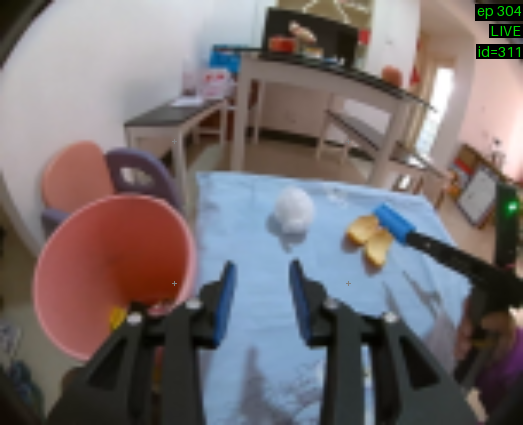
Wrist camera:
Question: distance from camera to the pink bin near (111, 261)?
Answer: 26.6 centimetres

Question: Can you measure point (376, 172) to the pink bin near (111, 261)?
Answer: 93.1 centimetres

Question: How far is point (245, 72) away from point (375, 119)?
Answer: 166.5 centimetres

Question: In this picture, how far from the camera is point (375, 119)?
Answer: 161.1 centimetres

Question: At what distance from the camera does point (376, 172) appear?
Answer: 75.6 centimetres

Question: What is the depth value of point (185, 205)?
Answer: 100.3 centimetres

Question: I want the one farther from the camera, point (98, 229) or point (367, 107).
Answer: point (367, 107)

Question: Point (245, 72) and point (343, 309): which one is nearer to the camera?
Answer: point (343, 309)

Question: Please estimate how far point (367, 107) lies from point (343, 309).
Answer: 206.3 centimetres

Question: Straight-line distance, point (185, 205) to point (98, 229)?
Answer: 79.5 centimetres

